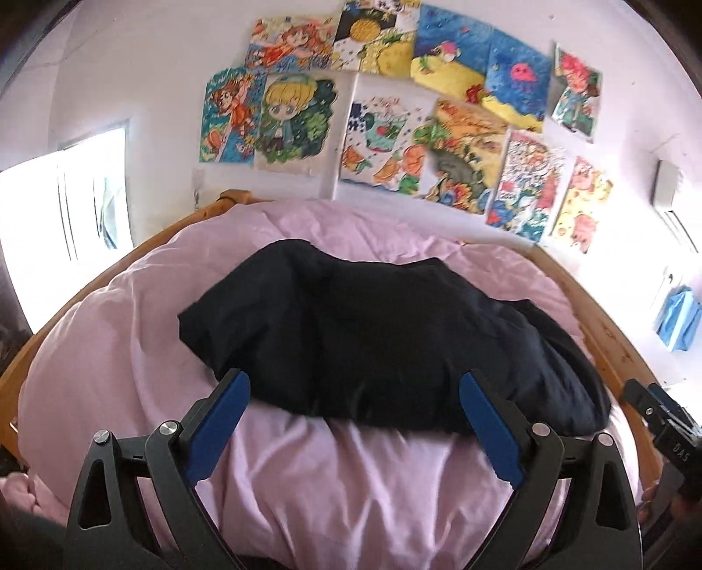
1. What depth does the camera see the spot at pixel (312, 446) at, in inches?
6.7 inches.
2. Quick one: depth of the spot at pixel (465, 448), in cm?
20.4 centimetres.
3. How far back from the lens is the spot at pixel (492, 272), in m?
0.646 metres.
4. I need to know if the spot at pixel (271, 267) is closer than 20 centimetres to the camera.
No.
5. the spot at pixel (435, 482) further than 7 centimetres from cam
Yes.
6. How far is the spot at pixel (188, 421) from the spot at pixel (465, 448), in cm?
23.8 centimetres.
